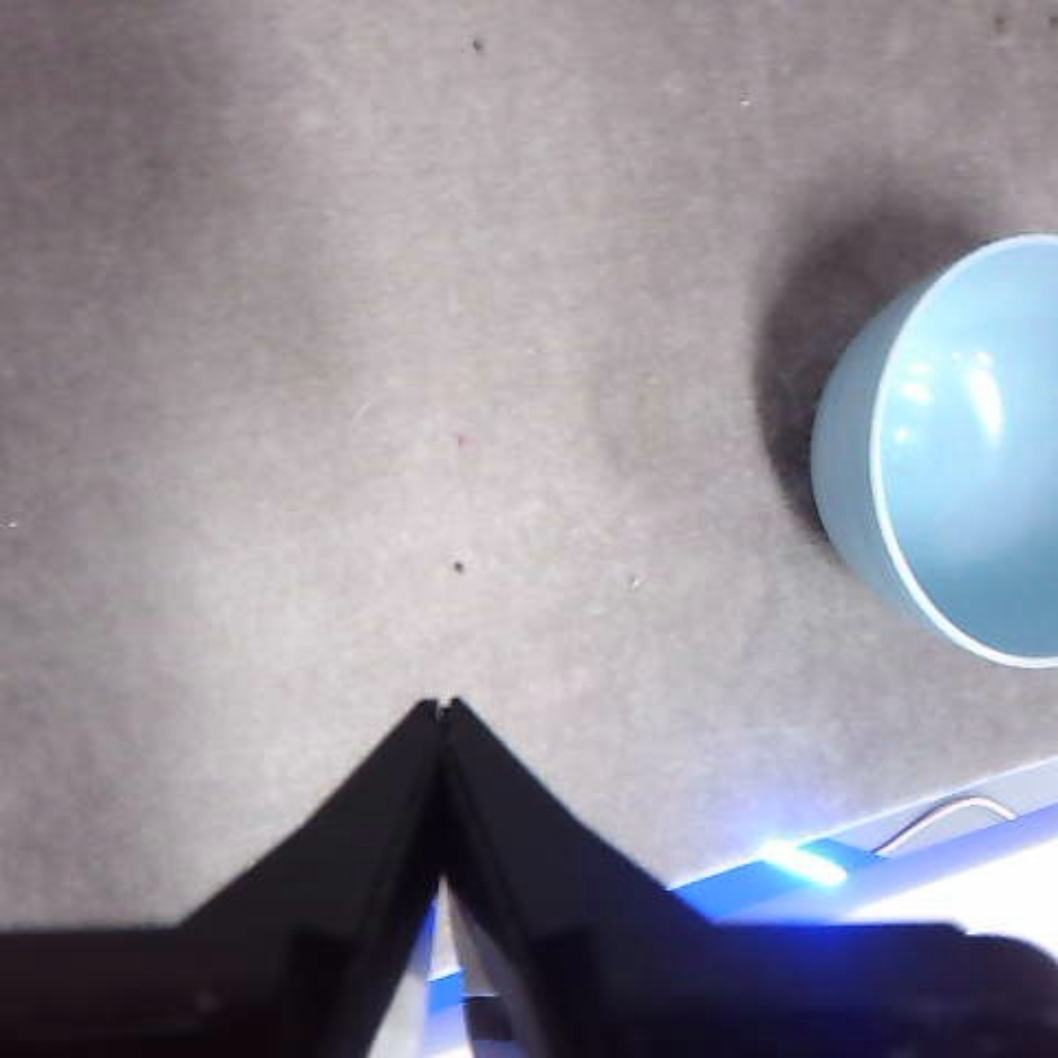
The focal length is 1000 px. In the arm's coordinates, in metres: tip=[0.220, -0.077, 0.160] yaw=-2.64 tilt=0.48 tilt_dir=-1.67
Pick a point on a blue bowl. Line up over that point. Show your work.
Blue bowl: at (968, 450)
Going straight down, the gripper lands at: (281, 656)
Gap right in the picture ≈ 0.228 m
Gap up in the picture ≈ 0.063 m
Picture right, in the arm's axes = (cos(yaw), sin(yaw)) = (cos(-2.64), sin(-2.64)) = (-0.877, -0.481)
Picture up, in the arm's axes = (-sin(yaw), cos(yaw)) = (0.481, -0.877)
Move = gap right × picture right + gap up × picture up = 0.228 × (-0.877, -0.481) + 0.063 × (0.481, -0.877) = (-0.170, -0.165) m
Goal = tip + move = (0.220, -0.077) + (-0.170, -0.165) = (0.050, -0.242) m
Distance to move = √((-0.170)² + (-0.165)²) = 0.237 m
Lined up already (within 0.02 m)? 0.237 ≥ 0.02, so no
